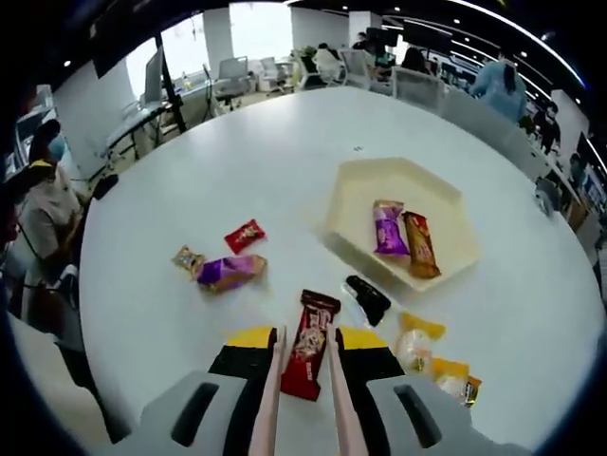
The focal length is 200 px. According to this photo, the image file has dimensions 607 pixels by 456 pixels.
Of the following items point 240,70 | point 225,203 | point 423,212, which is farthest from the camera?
point 240,70

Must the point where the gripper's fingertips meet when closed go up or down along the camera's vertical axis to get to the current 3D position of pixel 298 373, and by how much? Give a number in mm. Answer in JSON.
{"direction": "down", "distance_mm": 56}

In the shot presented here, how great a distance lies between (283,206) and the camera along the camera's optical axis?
257 mm

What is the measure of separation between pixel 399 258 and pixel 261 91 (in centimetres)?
507.5

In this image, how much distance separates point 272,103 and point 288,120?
8.71 inches

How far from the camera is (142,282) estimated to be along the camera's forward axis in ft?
0.617

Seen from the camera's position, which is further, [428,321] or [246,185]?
[246,185]

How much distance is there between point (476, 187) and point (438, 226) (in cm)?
20.5

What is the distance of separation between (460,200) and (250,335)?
0.307m

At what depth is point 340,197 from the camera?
0.826 ft

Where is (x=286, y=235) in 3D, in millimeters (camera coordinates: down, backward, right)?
(1, -228, -22)

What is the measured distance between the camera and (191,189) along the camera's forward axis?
0.961 ft

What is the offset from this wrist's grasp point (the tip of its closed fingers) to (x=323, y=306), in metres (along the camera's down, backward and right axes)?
(0.008, -0.042, 0.004)

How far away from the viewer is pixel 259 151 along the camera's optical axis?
0.352 meters

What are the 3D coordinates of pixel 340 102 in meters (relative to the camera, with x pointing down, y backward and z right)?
(-0.455, -0.574, 0.118)

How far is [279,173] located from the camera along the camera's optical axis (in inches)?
11.94

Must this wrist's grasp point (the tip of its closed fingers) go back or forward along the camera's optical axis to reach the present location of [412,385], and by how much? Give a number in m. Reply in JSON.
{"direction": "back", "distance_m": 0.080}

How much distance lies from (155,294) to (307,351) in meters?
0.185

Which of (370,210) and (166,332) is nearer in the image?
(166,332)

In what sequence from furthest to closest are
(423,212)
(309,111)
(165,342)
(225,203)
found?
(309,111), (225,203), (423,212), (165,342)

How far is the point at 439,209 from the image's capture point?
24.1 cm

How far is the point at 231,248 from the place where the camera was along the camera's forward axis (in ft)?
0.701

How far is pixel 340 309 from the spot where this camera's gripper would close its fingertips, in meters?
0.050

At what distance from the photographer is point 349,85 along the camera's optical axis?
1.707m

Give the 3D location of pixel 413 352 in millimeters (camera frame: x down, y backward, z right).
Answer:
(103, -135, 94)

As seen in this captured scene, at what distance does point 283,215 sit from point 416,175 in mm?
212

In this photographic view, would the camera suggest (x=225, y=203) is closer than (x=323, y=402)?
No
